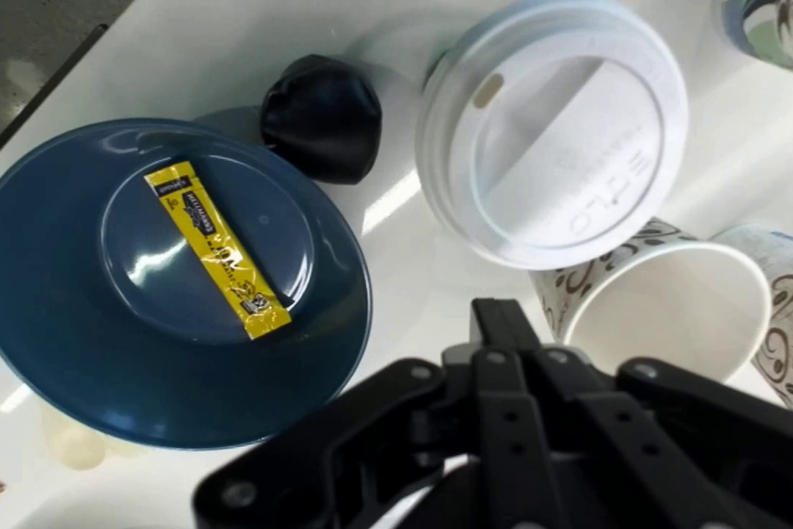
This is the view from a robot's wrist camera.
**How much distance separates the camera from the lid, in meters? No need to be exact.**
0.17m.

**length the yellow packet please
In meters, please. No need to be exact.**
0.11m.

